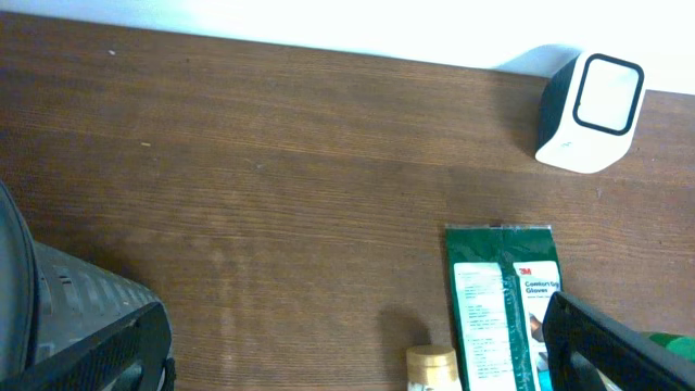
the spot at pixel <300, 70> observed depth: 0.447 m.
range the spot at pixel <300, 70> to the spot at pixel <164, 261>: 0.275 m.
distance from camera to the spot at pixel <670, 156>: 0.488 m.
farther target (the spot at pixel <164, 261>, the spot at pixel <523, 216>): The spot at pixel <523, 216>.
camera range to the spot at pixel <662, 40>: 0.430 m.
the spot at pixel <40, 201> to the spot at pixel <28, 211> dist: 0.014 m.
